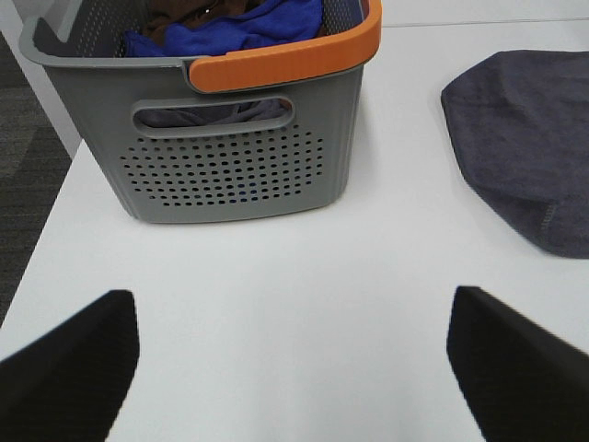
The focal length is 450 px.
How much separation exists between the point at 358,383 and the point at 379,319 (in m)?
0.056

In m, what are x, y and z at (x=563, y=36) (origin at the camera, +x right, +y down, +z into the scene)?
(0.387, -0.235, 0.655)

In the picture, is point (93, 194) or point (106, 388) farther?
point (93, 194)

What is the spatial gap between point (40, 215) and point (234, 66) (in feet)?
4.219

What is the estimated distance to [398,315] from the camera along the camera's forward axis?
38.2cm

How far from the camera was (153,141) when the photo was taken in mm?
359

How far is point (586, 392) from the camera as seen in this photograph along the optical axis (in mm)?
72

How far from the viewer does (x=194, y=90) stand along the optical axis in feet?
1.021

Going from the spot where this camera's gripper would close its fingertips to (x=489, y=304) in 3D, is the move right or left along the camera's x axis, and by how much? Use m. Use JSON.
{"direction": "right", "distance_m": 0.045}

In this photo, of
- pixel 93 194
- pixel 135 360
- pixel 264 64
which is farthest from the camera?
pixel 93 194

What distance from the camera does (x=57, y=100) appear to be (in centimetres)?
55.4

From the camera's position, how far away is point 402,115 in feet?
1.816

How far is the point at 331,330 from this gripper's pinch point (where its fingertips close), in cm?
26.8

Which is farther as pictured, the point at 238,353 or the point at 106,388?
the point at 238,353

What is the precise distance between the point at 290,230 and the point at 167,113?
0.529 feet

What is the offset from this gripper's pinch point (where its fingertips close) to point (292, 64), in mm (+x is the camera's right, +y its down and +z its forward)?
(0, -123, 186)

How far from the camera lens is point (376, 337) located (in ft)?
1.215

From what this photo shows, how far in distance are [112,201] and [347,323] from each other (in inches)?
10.76

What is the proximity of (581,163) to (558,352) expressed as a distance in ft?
1.589

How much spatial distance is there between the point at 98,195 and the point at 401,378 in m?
0.348

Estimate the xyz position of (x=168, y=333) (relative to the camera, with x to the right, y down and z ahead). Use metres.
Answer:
(-0.103, 0.110, 0.379)

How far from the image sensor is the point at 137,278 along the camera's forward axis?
1.362ft

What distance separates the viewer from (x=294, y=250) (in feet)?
1.408

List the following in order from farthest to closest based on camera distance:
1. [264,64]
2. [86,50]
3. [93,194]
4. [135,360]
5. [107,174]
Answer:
[93,194] → [86,50] → [107,174] → [264,64] → [135,360]

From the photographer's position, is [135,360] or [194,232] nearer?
[135,360]

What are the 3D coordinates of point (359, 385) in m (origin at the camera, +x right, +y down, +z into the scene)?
(0.050, 0.140, 0.346)

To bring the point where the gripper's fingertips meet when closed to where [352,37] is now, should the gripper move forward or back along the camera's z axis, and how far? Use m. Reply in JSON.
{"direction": "forward", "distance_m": 0.187}
